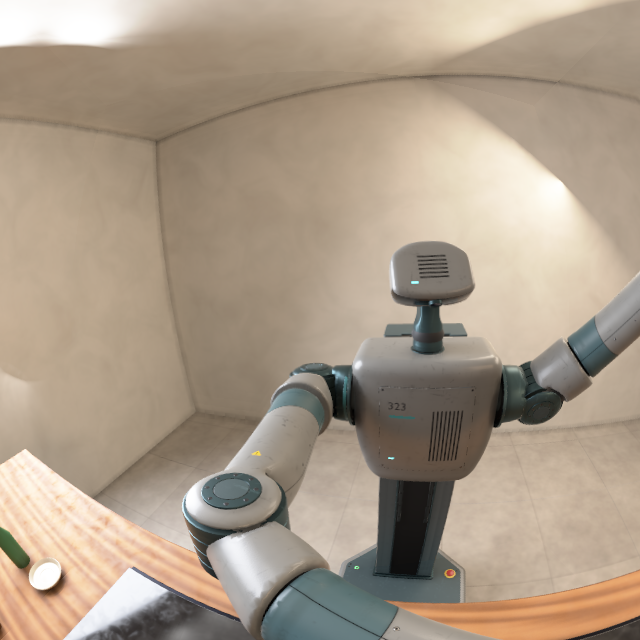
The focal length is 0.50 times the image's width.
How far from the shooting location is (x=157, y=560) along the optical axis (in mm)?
527

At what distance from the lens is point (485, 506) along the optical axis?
1517 millimetres

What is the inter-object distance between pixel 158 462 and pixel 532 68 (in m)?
4.067

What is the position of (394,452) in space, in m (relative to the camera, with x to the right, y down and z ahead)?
(0.154, 0.275, 0.606)

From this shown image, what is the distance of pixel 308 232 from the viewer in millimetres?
2224

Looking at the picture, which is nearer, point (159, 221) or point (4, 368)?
point (4, 368)

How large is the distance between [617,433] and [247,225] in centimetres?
355.0

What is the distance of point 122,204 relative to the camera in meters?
2.123

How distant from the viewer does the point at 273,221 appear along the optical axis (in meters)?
2.275

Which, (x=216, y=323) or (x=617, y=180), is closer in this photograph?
(x=617, y=180)

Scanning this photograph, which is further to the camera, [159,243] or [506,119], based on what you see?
[159,243]

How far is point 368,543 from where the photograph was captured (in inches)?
56.30

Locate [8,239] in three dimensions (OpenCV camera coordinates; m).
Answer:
(-1.891, -0.489, 1.213)

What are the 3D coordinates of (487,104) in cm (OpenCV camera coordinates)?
(114.6, -147.5, 160.4)

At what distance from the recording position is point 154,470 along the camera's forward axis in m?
2.103

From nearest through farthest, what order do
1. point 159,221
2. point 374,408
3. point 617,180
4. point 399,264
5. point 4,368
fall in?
1. point 399,264
2. point 374,408
3. point 4,368
4. point 617,180
5. point 159,221

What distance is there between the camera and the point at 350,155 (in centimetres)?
198.8

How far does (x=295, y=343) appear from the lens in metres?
2.491

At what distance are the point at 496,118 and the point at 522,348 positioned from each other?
1.645 meters

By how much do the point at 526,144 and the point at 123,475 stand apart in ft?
12.761

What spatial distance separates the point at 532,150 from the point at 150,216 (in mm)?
3088

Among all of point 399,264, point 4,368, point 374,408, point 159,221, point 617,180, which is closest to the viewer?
point 399,264

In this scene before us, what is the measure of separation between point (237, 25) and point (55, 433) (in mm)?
2640
